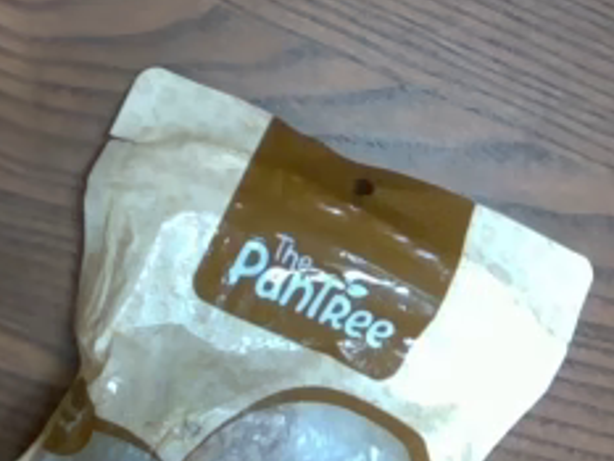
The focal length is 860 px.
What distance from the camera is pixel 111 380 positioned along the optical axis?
0.23 m

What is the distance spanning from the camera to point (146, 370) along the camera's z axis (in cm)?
23.6

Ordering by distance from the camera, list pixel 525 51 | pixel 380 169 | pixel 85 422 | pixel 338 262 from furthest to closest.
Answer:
pixel 525 51 → pixel 380 169 → pixel 338 262 → pixel 85 422

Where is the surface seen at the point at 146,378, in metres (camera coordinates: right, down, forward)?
(-0.045, 0.042, 0.235)

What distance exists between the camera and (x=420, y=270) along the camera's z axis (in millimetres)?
260

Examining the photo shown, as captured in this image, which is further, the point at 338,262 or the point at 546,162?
the point at 546,162

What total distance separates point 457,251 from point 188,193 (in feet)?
0.27

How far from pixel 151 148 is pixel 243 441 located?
3.60 inches

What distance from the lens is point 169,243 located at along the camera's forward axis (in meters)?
0.24

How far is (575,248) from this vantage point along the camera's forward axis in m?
0.30

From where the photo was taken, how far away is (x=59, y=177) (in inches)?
10.53

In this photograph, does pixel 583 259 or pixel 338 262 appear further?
pixel 583 259

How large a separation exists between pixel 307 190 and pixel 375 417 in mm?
70

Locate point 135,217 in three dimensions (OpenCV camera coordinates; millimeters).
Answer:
(-50, -4, 246)

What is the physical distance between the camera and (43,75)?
26.8 cm

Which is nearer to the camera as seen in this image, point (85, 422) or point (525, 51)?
point (85, 422)

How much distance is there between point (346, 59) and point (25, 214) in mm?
115

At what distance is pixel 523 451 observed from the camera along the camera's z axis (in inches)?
11.67

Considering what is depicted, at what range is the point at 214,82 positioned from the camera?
0.913 feet

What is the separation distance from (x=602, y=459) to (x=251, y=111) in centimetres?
16.9

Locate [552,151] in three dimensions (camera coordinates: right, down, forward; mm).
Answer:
(80, -26, 301)

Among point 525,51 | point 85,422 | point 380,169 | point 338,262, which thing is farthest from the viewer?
point 525,51

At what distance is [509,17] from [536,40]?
1.2 cm
